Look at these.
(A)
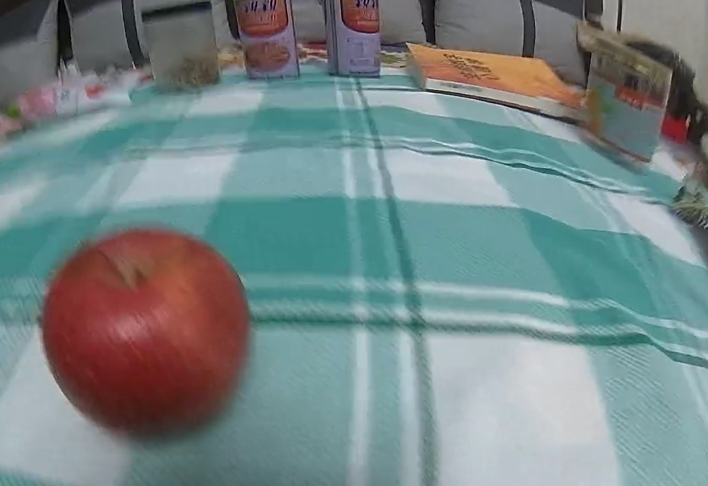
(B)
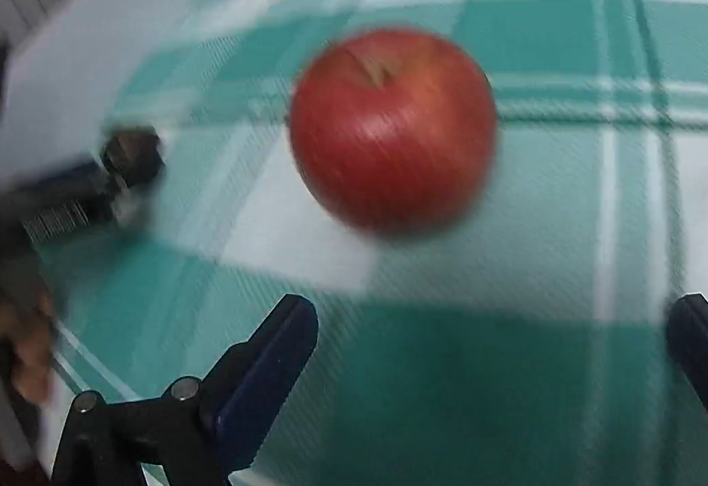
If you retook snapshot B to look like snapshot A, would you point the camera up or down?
up
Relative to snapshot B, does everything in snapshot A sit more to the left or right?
left
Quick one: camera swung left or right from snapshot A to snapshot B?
left
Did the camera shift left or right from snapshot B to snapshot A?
right
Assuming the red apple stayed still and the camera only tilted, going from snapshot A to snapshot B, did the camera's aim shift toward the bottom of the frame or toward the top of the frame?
toward the bottom of the frame
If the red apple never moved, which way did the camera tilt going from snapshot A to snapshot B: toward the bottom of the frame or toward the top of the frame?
toward the bottom of the frame
